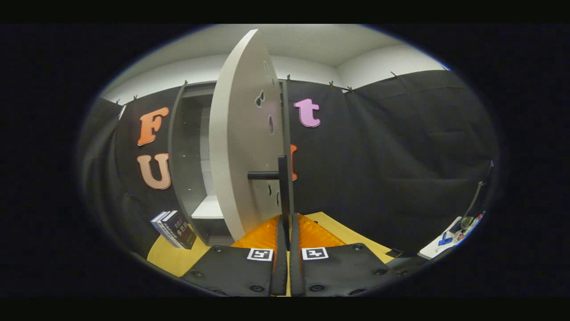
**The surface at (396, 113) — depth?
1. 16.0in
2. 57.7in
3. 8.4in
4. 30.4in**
4

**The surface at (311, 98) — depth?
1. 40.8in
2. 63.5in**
1

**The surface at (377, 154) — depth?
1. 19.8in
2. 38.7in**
2

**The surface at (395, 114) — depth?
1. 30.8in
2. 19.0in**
1

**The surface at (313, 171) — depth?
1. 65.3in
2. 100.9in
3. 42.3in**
3

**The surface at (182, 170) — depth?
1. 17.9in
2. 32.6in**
1

